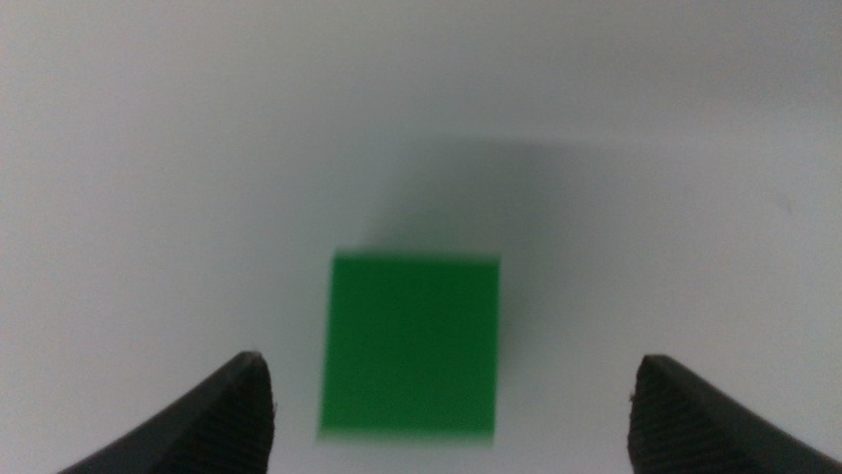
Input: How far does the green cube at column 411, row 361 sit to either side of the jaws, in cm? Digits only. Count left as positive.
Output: 0.8
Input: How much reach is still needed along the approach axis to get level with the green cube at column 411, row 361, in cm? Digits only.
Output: 4.2
